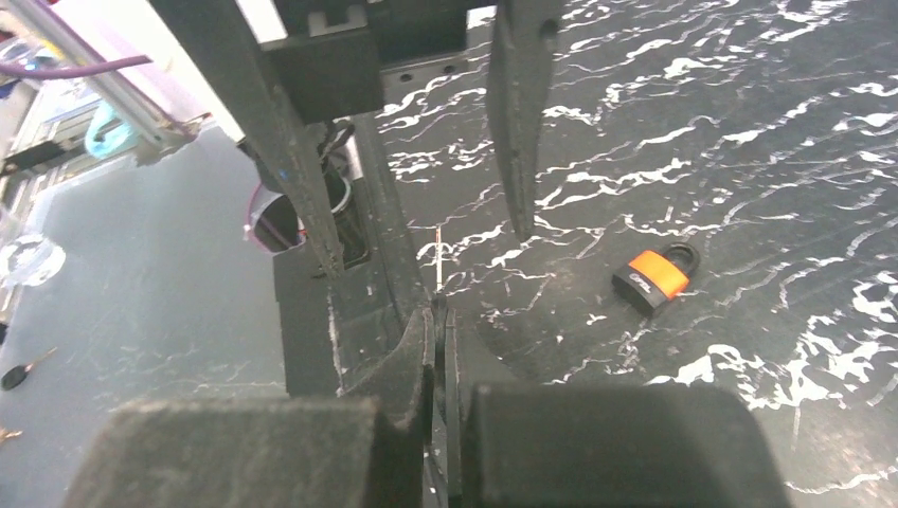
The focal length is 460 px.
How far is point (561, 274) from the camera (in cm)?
42.0
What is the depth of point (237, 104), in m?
0.151
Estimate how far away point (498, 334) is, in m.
0.404
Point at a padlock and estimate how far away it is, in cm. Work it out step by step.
Position in the image: (649, 280)
Edge pixels: (643, 252), (675, 295)
Size in the image = √((675 − 643)² + (295 − 252)²) = 54 px
Physical size ≈ 4.4 cm
Depth = focal length × physical size / size in the image = 460 × 4.4 / 54 = 37.5 cm
